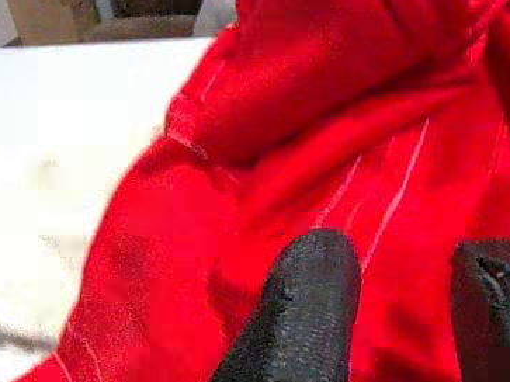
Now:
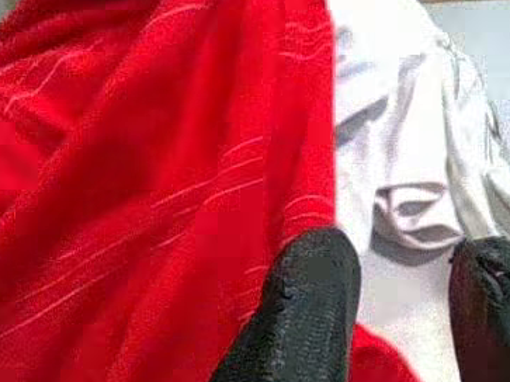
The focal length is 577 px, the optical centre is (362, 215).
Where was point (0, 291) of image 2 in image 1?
out of view
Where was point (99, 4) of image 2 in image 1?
[377, 88]
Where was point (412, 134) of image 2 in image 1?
out of view
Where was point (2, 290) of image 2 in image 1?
out of view
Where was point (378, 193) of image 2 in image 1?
out of view
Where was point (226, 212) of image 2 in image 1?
out of view
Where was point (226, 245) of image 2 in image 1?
out of view
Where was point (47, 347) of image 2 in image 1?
out of view
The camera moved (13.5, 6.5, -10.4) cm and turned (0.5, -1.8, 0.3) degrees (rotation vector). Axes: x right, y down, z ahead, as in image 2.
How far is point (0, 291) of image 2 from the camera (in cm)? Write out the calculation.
In image 1: out of view, so can't triangulate
Depth by eye ~ 18.5 cm
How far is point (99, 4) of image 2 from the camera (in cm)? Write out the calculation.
In image 1: (377, 88)
Lens distortion: small
Without the rotation = (377, 88) rotated by (-0.5, 1.8, -0.3) degrees = (394, 93)
Shift in x = 394 - 99 = 295 px
Pixels from centre = 394 - 362 = 32 px
Depth = (focal length * move right - pixels from centre * move ahead) / shift = (577 * 13.5 - 32 * (-10.4)) / 295 = (7789.5 - (-332.8)) / 295 = 8122.3 / 295 = 27.5 cm
